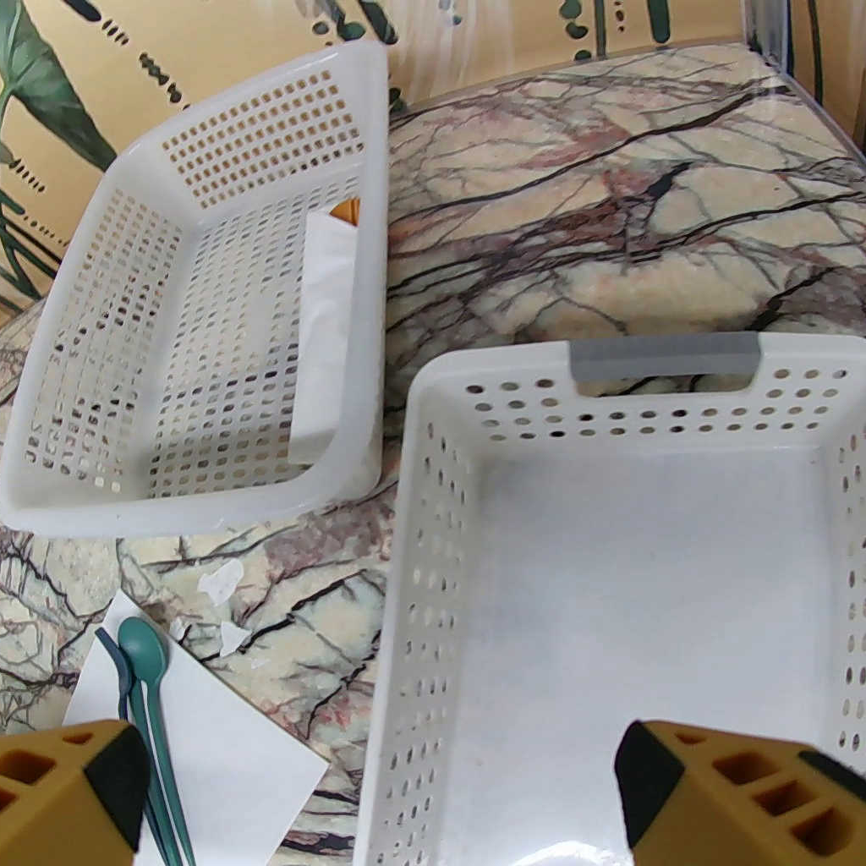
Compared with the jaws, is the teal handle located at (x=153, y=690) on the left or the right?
left
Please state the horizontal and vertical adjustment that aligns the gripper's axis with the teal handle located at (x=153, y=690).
left: 15.2 centimetres; down: 20.3 centimetres
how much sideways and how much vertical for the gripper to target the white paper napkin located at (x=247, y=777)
left: 8.3 centimetres; down: 21.4 centimetres
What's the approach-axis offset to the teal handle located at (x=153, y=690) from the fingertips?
14.7 centimetres
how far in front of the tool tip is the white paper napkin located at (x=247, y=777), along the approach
9.7 centimetres
